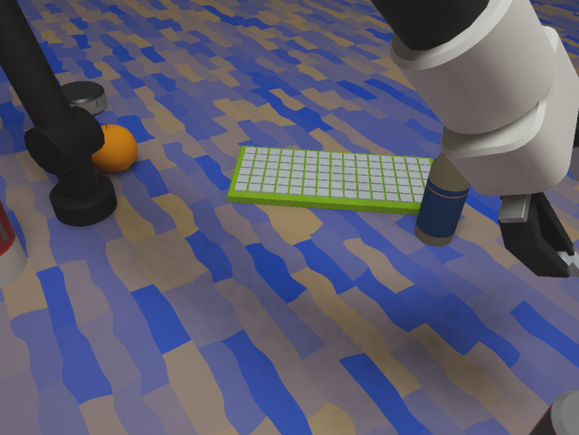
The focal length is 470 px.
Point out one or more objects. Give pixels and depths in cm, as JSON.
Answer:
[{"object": "can", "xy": [86, 96], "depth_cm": 81.4}, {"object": "bottle", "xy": [441, 203], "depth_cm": 56.1}, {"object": "keyboard", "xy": [329, 179], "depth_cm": 68.4}]

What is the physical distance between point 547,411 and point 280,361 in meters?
0.240

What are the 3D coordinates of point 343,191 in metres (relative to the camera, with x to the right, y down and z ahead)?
(0.075, -0.036, 0.663)

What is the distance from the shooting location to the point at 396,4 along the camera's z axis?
200mm

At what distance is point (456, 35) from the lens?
20.8cm

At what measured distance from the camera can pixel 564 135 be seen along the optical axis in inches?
9.73

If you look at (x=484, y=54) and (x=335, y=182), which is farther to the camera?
(x=335, y=182)

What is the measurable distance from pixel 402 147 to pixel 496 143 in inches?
22.03

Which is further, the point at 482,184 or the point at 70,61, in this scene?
the point at 70,61

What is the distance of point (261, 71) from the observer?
100.3cm

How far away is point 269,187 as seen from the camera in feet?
2.169

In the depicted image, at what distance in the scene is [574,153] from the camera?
1.097 ft

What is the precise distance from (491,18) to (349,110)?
691 millimetres

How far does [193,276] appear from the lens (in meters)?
0.552

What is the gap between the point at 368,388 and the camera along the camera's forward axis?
45.0cm

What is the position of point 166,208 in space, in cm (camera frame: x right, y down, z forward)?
(-16.8, -1.2, 64.5)

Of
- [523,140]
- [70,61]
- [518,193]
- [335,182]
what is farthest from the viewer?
[70,61]

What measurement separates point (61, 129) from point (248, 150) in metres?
0.273
